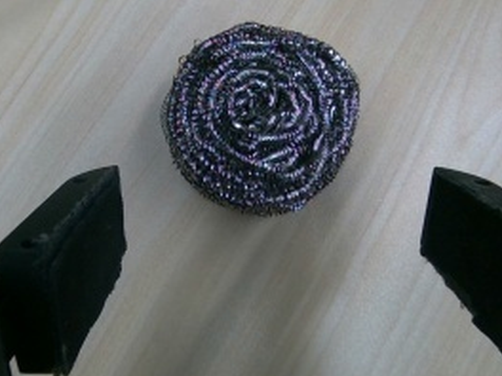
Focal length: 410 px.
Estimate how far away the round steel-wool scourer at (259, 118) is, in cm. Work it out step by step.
Actual size ≈ 5.4 cm
Endpoints: (171, 89), (349, 148)
Size in the image = √((349 − 171)² + (148 − 89)²) = 188 px
Depth = focal length × actual size / size in the image = 410 × 5.4 / 188 = 11.8 cm
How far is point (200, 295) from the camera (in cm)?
14.2
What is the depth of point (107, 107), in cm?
15.3
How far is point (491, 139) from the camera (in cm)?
15.5
